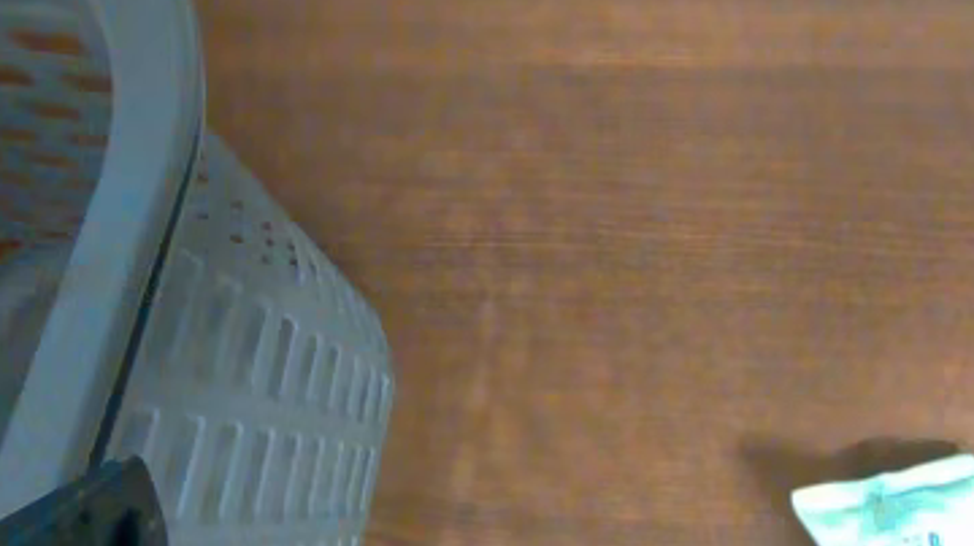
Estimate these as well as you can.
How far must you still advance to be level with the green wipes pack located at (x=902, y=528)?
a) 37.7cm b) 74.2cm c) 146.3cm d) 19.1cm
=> d
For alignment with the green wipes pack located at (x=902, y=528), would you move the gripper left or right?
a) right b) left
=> a
